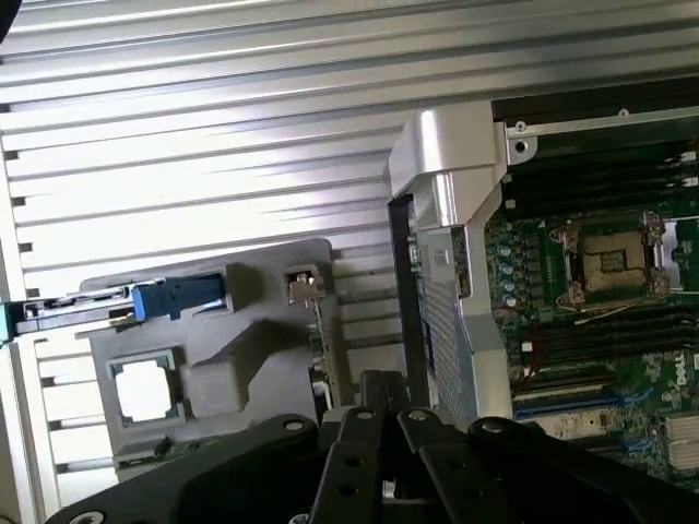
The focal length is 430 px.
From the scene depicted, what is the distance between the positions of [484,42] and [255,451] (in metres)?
0.384

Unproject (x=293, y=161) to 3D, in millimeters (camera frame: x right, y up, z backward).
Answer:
(-48, 91, -371)

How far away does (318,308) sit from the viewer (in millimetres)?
294

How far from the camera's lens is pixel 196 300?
0.278 m

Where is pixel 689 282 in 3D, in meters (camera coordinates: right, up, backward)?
(0.288, -0.013, -0.359)

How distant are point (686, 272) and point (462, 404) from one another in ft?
0.865

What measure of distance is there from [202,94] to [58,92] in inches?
4.97

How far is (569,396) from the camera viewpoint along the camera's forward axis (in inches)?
14.20

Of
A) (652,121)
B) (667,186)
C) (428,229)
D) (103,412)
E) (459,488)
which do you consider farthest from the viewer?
(103,412)

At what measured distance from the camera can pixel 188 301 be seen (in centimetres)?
26.4

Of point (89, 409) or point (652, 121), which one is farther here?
point (89, 409)

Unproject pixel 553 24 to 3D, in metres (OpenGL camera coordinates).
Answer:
(0.175, 0.208, -0.364)

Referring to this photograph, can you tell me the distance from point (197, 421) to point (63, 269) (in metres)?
0.178

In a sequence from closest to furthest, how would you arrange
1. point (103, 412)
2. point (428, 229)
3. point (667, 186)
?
point (428, 229) → point (667, 186) → point (103, 412)

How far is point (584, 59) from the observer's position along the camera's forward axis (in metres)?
0.365

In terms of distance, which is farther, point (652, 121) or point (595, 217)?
point (595, 217)

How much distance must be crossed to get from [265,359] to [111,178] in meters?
0.207

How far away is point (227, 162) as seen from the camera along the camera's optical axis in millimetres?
371

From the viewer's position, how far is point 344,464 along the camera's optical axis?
0.085 m

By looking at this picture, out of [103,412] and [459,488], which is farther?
[103,412]

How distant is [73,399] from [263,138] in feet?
0.938

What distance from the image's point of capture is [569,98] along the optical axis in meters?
0.203

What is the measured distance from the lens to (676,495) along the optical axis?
0.078 meters
